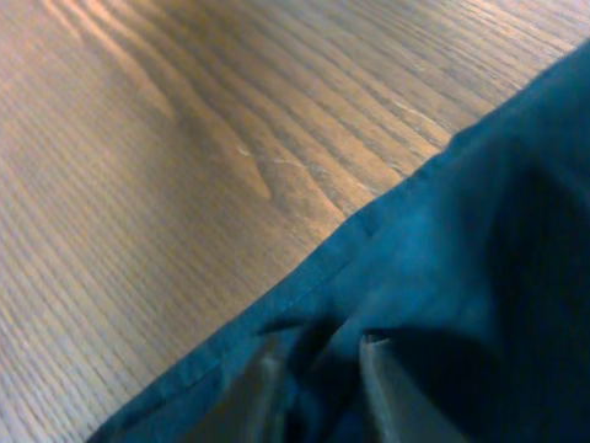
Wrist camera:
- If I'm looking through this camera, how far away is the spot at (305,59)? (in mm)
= 184
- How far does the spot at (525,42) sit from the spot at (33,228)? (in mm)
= 228
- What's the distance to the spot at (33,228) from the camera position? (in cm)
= 17.2
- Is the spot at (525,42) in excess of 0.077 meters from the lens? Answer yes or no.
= yes
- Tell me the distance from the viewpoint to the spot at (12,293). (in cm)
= 16.2
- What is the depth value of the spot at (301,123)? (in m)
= 0.172
